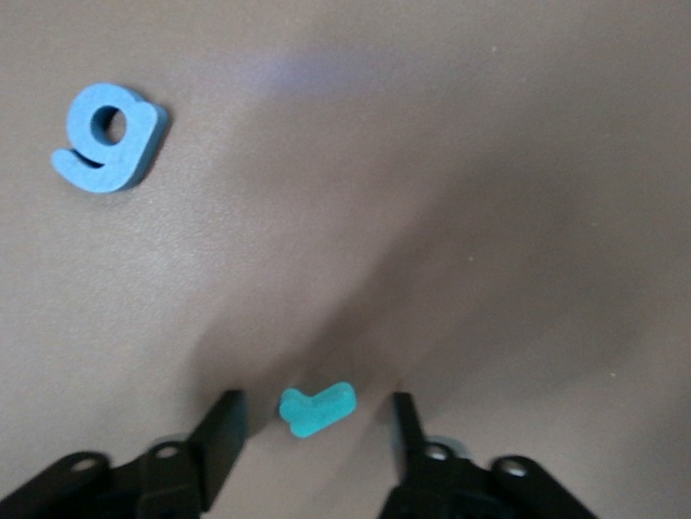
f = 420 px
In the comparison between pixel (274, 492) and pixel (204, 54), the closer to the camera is pixel (204, 54).
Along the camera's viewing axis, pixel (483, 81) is 138 millimeters out.
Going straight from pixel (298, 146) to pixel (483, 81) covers 65 millimeters.
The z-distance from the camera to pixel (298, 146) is 138 millimeters.
